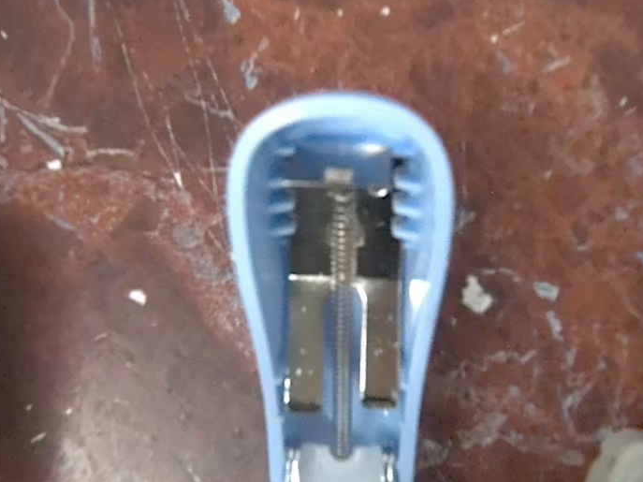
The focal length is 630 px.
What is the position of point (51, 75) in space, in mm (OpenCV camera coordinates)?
(-55, -31, 131)

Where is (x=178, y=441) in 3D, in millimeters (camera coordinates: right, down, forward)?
(-27, 36, 120)

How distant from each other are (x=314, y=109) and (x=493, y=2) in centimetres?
6.2

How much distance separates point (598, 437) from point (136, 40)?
0.114m

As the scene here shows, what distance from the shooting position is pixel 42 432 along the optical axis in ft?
0.402

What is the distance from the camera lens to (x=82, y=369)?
0.404ft

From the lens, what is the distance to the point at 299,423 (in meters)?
0.099

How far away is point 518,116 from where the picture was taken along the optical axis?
12.0 cm

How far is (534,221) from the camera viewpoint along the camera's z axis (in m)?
0.117

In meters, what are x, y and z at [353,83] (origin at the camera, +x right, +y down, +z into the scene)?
(0.006, -0.028, 0.124)

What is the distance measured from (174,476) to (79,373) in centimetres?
2.6

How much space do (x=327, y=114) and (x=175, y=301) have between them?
0.192ft

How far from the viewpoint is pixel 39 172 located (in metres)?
0.129

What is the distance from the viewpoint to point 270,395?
0.313 feet

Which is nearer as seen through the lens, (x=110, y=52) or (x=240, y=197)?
(x=240, y=197)

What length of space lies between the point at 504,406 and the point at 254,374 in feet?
0.153

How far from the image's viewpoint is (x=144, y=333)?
0.403 feet

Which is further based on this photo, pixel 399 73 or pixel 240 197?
pixel 399 73

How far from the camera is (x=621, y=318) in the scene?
114 millimetres
